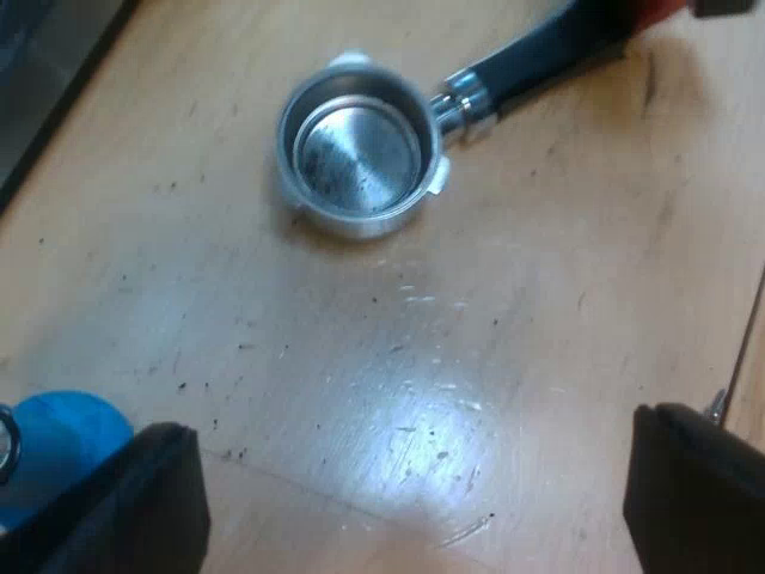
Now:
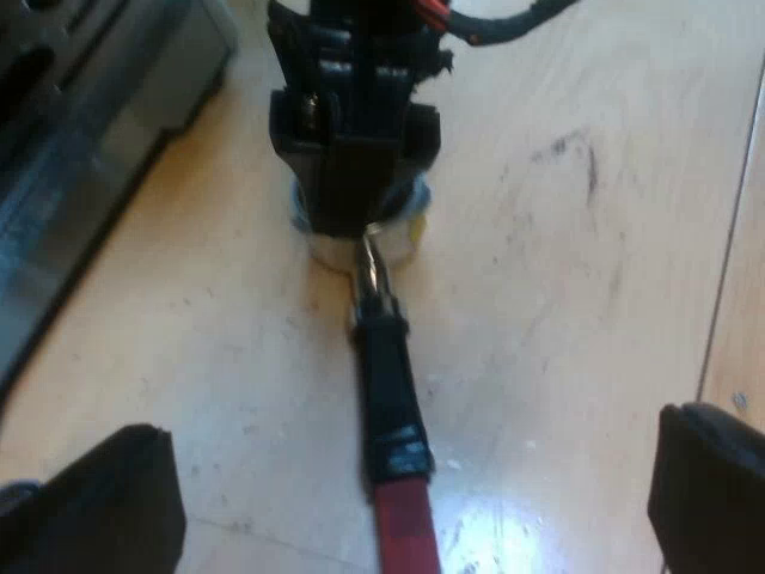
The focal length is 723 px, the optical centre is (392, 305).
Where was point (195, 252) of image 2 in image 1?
[185, 128]
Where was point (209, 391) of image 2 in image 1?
[199, 297]
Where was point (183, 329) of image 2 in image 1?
[169, 220]
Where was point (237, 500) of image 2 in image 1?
[229, 425]
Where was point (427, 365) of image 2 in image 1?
[450, 289]
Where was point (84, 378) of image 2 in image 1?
[48, 268]
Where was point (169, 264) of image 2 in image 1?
[152, 139]
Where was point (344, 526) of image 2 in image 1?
[350, 463]
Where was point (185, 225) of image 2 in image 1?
[173, 92]
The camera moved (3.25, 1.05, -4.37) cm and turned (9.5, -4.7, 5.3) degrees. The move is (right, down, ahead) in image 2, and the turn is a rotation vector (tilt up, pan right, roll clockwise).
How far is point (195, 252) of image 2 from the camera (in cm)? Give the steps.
Same point in image 1: (185, 128)
Lens distortion: small
With the camera's turn undone = (185, 128) rotated by (-9.5, 4.7, -5.3) degrees = (243, 269)
Disparity in x = 243 - 195 = 48 px
Pixels from centre = 243 - 392 = -149 px
Depth = (focal length * move right - pixels from centre * move ahead) / disparity = (723 * 3.25 - (-149) * (-4.37)) / 48 = (2349.75 - 651.13) / 48 = 1698.62 / 48 = 35.4 cm
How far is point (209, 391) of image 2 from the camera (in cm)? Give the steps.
Same point in image 1: (199, 297)
Lens distortion: small
With the camera's turn undone = (199, 297) rotated by (-9.5, 4.7, -5.3) degrees = (265, 432)
Disparity in x = 265 - 209 = 56 px
Pixels from centre = 265 - 392 = -127 px
Depth = (focal length * move right - pixels from centre * move ahead) / disparity = (723 * 3.25 - (-127) * (-4.37)) / 56 = (2349.75 - 554.99) / 56 = 1794.76 / 56 = 32.0 cm
